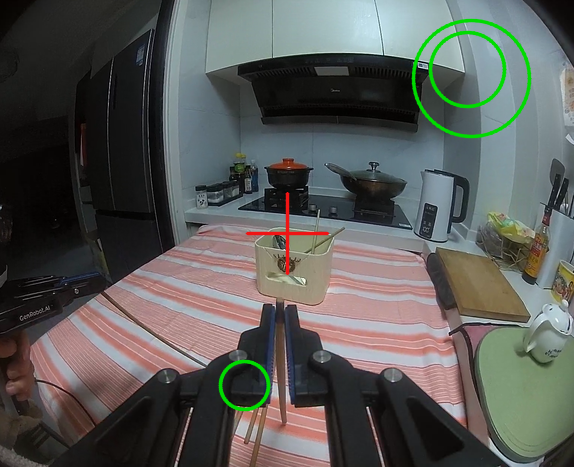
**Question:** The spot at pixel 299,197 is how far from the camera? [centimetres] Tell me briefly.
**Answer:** That's 111.6 cm.

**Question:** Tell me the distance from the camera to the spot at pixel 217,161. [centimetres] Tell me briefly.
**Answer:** It's about 121.2 cm away.

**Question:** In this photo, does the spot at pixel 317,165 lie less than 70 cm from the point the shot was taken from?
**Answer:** No

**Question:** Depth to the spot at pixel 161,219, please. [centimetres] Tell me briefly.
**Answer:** Roughly 99.8 cm.

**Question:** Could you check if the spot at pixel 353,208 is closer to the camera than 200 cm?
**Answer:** Yes

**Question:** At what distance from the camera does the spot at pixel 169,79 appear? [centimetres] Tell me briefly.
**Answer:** 75.1 cm.

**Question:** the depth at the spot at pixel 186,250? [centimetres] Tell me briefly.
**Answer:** Its depth is about 74.9 cm.

